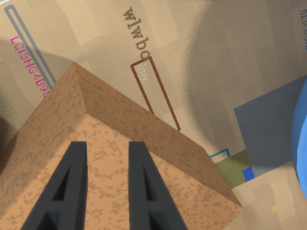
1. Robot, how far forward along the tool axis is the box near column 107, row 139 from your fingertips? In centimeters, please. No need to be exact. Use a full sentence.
To be level with the box near column 107, row 139, the gripper must still advance 5 centimeters.
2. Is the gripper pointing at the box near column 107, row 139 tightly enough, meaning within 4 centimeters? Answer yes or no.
yes
